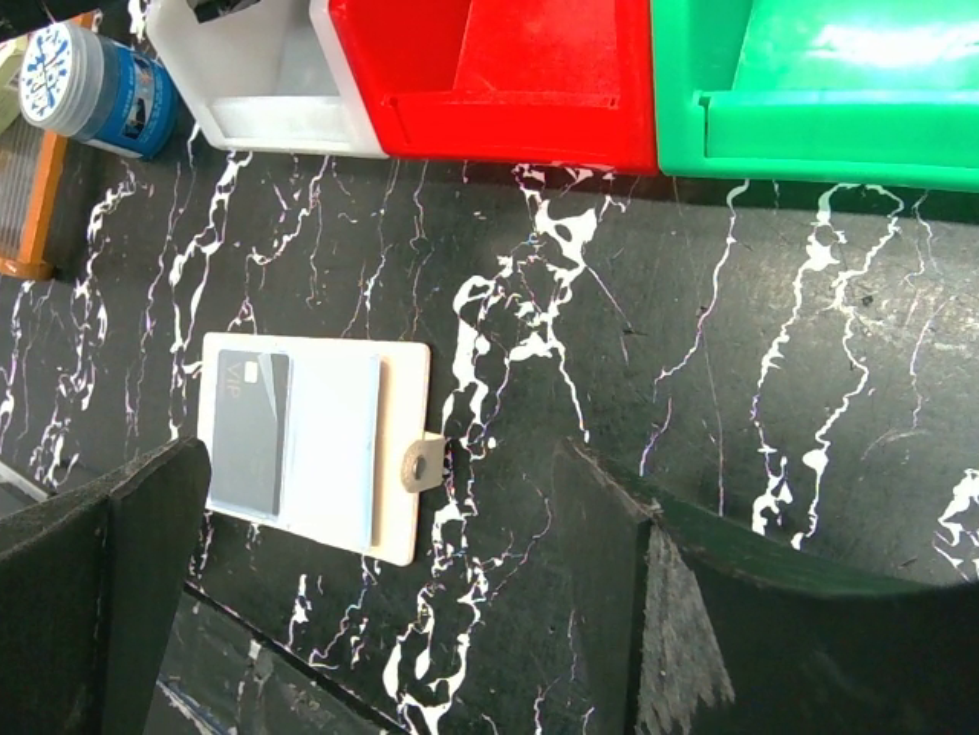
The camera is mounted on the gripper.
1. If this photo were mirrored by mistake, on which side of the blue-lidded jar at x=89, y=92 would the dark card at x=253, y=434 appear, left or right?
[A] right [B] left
B
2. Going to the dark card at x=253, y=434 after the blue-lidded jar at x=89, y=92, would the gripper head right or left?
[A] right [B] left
A
